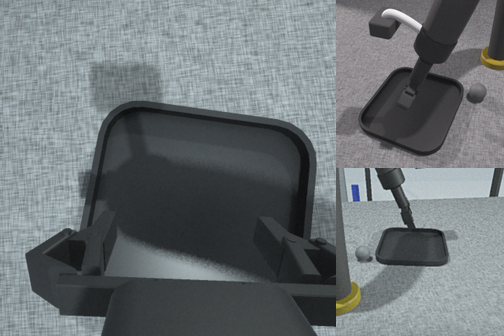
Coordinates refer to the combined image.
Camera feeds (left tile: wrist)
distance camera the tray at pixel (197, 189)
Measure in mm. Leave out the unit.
216
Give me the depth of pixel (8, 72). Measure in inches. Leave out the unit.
9
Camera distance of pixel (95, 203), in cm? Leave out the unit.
21
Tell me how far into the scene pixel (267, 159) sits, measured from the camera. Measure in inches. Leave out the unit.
9
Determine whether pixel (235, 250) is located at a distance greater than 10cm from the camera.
Yes.
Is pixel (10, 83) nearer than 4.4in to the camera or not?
No.
